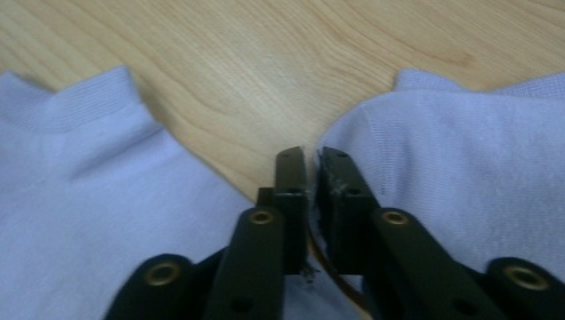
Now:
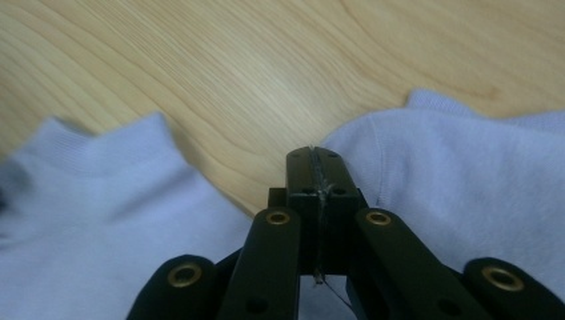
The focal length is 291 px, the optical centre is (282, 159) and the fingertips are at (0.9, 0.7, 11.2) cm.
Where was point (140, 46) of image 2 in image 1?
[109, 4]
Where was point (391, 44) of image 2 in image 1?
[367, 11]
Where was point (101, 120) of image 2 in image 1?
[65, 78]
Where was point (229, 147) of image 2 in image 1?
[200, 107]
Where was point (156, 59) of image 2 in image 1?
[125, 18]
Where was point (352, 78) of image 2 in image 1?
[328, 42]
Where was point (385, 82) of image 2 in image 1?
[362, 47]
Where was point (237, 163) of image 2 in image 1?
[208, 123]
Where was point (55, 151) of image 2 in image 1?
[11, 107]
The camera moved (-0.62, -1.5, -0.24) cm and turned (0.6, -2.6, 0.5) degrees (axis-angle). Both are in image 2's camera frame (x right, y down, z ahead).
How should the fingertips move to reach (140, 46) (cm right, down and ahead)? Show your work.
Same point in image 1: (109, 4)
Lens distortion: small
With the camera's turn undone = (109, 4) rotated by (-0.6, 2.6, -0.5) degrees = (126, 13)
Shift in y = 13 - 46 = -33 px
Pixels from centre = 13 - 159 = -146 px
Depth = (focal length * move down - pixels from centre * move ahead) / shift = (291 * (-1.5) - (-146) * (-0.24)) / (-33) = (-436.5 - 35.04) / (-33) = -471.54 / (-33) = 14.3 cm
Right of the camera = (x - centre x) * depth / focal length = (140 - 282) * 14.3 / 291 = -7.0 cm
Down from the camera = (y - centre y) * depth / focal length = (46 - 159) * 14.3 / 291 = -5.6 cm
From the fingertips = (right, down, depth) - fingertips = (-7.0, -5.6, 14.3) - (0.9, 0.7, 11.2) = (-7.9, -6.3, 3.1) cm
Between the fingers? no
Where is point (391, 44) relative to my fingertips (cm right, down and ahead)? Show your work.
Same point in image 1: (367, 11)
Lens distortion: small
With the camera's turn undone = (367, 11) rotated by (-0.6, 2.6, -0.5) degrees = (380, 12)
Shift in y = 12 - 44 = -32 px
Pixels from centre = 12 - 159 = -147 px
Depth = (focal length * move down - pixels from centre * move ahead) / shift = (291 * (-1.5) - (-147) * (-0.24)) / (-32) = (-436.5 - 35.28) / (-32) = -471.78 / (-32) = 14.7 cm
Right of the camera = (x - centre x) * depth / focal length = (391 - 282) * 14.7 / 291 = 5.5 cm
Down from the camera = (y - centre y) * depth / focal length = (44 - 159) * 14.7 / 291 = -5.8 cm
From the fingertips = (right, down, depth) - fingertips = (5.5, -5.8, 14.7) - (0.9, 0.7, 11.2) = (4.6, -6.5, 3.5) cm
Between the fingers? no
